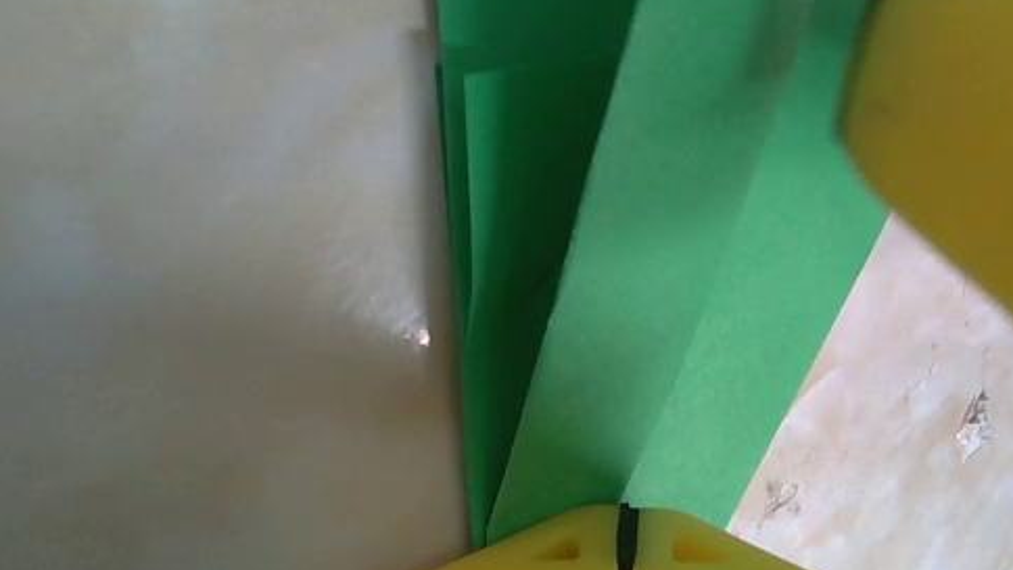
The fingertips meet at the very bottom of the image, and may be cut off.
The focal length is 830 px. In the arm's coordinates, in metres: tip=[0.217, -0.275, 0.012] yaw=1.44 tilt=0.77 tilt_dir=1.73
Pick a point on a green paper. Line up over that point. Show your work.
Green paper: pixel (717, 122)
Going straight down, the gripper lands at: (607, 542)
Error right in the picture: about -0.001 m
Error up in the picture: about 0.049 m
Picture right, in the arm's axes = (cos(yaw), sin(yaw)) = (cos(1.44), sin(1.44)) = (0.130, 0.991)
Picture up, in the arm's axes = (-sin(yaw), cos(yaw)) = (-0.991, 0.130)
Move = error right * picture right + error up * picture up = -0.001 * (0.130, 0.991) + 0.049 * (-0.991, 0.130) = (-0.049, 0.005) m
New position = tip + move = (0.217, -0.275) + (-0.049, 0.005) = (0.168, -0.270) m
Length of the move = sqrt((-0.049)^2 + 0.005^2) = 0.049 m
Lined up to begin with (within 0.02 m)? 0.049 >= 0.02, so no
